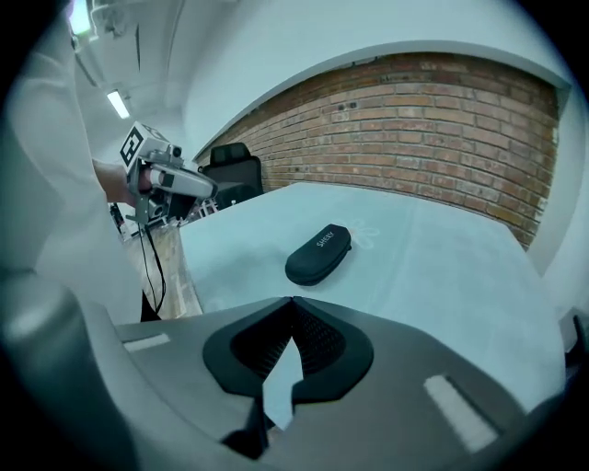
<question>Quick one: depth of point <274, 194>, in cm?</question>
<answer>77.3</answer>
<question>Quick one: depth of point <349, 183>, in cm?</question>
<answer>74.4</answer>
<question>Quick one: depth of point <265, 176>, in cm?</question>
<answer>129.4</answer>
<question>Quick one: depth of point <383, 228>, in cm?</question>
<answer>35.8</answer>
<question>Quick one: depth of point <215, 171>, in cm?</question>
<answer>96.4</answer>
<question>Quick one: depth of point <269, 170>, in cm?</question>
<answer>121.3</answer>
